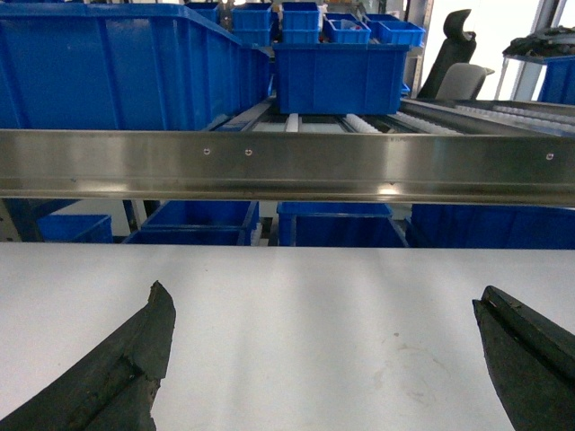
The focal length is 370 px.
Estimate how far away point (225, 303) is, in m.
0.473
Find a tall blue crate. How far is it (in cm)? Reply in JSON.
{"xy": [84, 66], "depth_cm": 46.6}
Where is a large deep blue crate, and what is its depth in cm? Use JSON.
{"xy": [316, 84], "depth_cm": 93.1}
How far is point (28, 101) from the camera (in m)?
0.489
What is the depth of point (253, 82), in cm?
95.5
